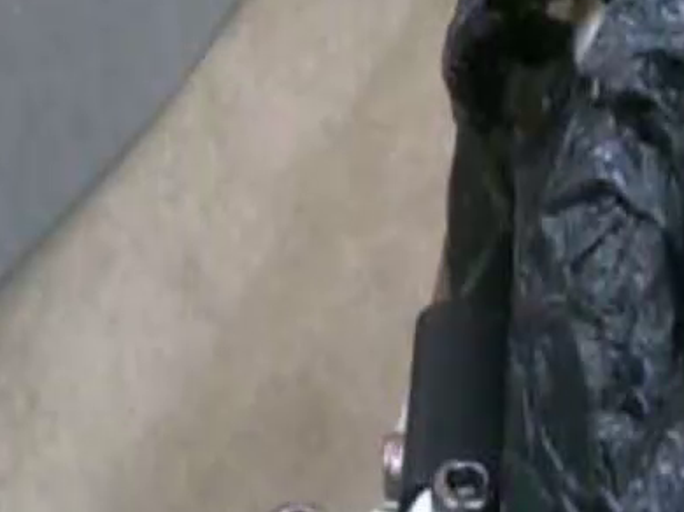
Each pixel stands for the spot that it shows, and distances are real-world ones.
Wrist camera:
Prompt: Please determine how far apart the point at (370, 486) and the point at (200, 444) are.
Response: 4.1 inches

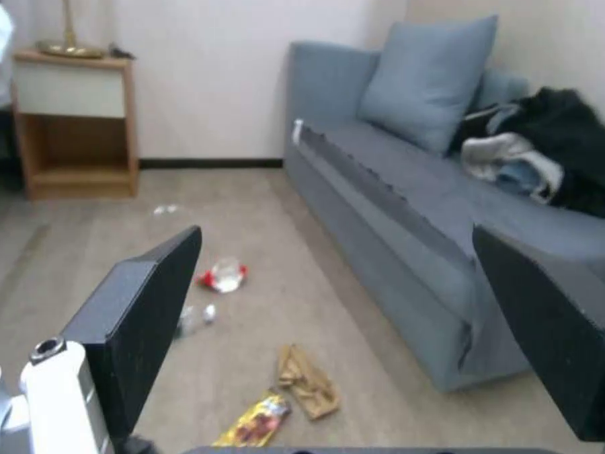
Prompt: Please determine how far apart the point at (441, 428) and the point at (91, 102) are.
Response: 59.7 inches

